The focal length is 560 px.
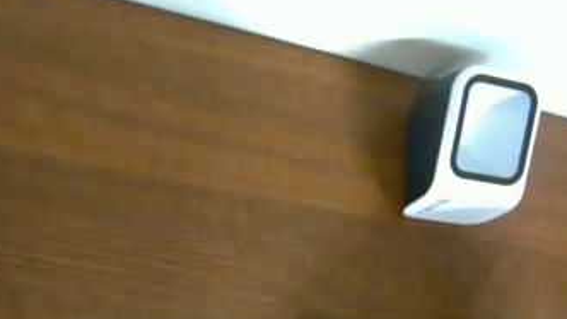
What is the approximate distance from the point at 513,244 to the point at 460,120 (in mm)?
166

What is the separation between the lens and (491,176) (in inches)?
19.24

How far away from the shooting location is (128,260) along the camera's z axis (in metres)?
0.417

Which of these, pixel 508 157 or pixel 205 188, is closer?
pixel 205 188

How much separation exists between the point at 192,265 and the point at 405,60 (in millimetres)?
282

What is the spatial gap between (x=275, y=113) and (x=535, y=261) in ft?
0.973

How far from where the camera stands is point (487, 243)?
21.78 inches

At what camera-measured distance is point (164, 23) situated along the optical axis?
1.597 feet

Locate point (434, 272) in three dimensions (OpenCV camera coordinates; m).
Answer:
(0.136, 0.104, 0.522)

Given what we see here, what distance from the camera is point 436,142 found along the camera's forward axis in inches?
18.98

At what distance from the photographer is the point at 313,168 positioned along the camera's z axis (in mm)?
503

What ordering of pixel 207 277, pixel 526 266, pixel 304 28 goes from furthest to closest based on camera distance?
pixel 526 266
pixel 304 28
pixel 207 277

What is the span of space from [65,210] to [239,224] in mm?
142

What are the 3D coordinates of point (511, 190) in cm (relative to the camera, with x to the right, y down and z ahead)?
(19.0, 2.7, 49.5)

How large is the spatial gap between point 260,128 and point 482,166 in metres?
0.188

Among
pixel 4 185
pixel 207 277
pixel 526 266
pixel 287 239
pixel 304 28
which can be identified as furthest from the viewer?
pixel 526 266

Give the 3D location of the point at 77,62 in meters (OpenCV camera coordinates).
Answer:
(-0.169, -0.080, 0.446)

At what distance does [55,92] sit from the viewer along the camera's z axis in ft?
1.416

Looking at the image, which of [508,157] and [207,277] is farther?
[508,157]

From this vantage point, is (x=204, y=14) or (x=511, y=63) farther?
(x=511, y=63)

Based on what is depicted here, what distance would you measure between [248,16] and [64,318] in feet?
0.972

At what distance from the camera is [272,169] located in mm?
487

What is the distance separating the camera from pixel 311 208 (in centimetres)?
49.1
